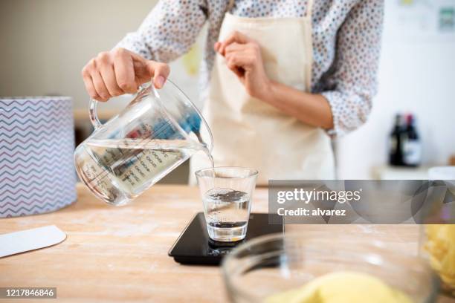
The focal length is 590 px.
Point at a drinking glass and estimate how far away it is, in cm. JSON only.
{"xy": [227, 200], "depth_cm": 76.2}
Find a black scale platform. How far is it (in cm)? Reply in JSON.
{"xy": [210, 249], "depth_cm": 73.7}
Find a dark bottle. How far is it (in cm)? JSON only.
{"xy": [411, 143], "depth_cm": 195.5}
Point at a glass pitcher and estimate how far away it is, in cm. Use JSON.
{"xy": [141, 144], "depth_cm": 76.3}
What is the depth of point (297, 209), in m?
0.828
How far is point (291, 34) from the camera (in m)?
1.121
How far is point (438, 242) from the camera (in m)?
0.632
